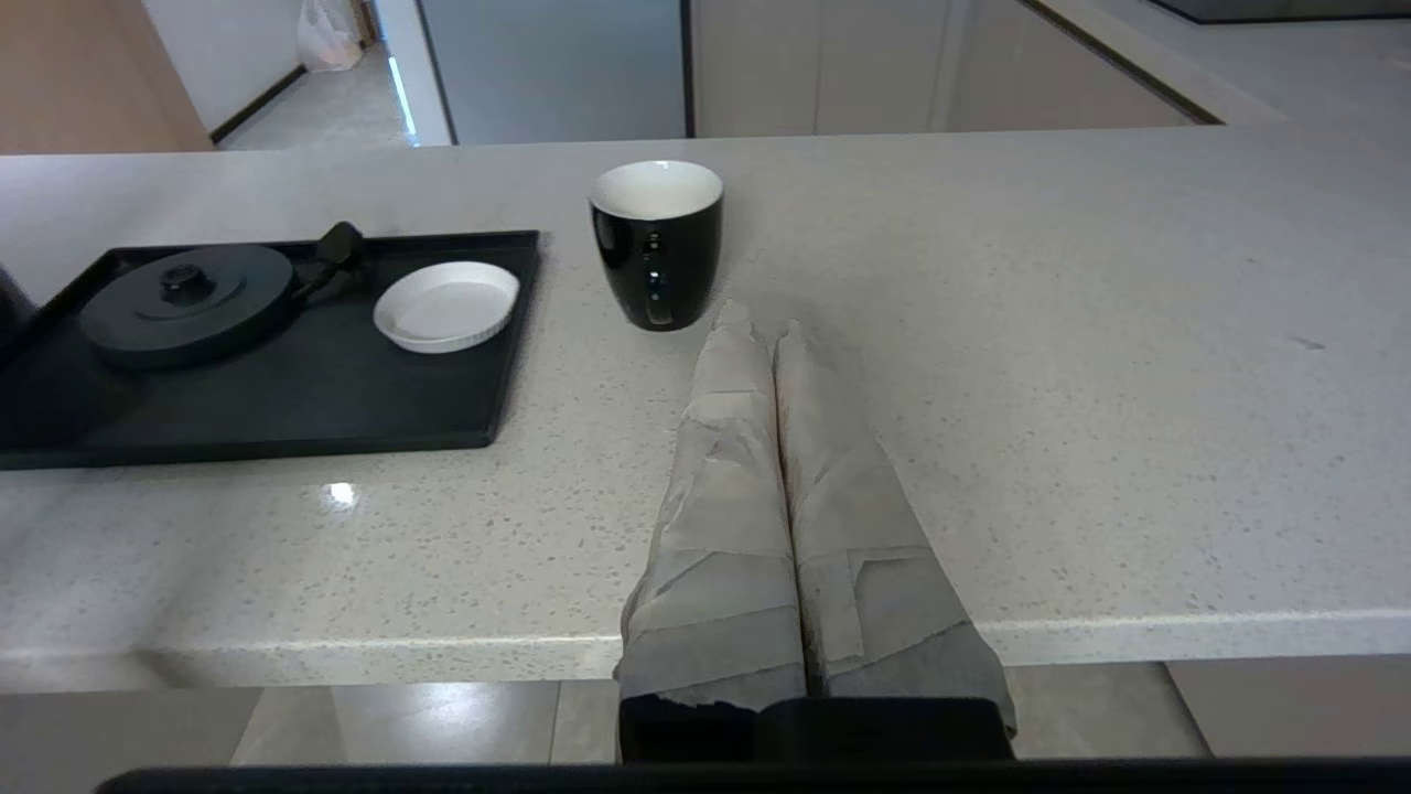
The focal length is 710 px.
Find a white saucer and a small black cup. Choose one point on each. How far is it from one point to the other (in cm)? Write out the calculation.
White saucer: at (443, 310), depth ≈ 51.0 cm
Small black cup: at (654, 200), depth ≈ 50.6 cm
Gap in the image plane ≈ 17.2 cm
Depth gap = 51.0 − 50.6 = 0.4 cm
Distance = √(gap in the image plane² + depth gap²) = √(17.2² + 0.4²) = 17.2 cm
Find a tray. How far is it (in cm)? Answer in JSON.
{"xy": [325, 393], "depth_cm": 45.2}
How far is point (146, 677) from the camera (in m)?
0.343
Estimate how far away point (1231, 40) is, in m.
0.957
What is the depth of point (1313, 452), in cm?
41.9
